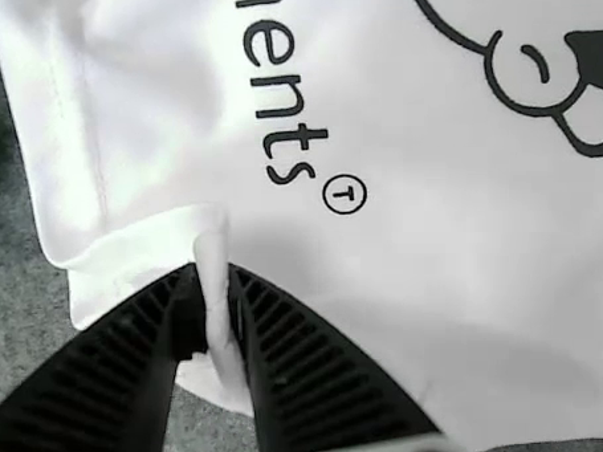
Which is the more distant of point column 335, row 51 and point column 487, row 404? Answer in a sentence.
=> Point column 487, row 404 is deeper.
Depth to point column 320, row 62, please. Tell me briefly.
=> 5.9 inches, roughly.
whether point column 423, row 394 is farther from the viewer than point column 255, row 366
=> yes
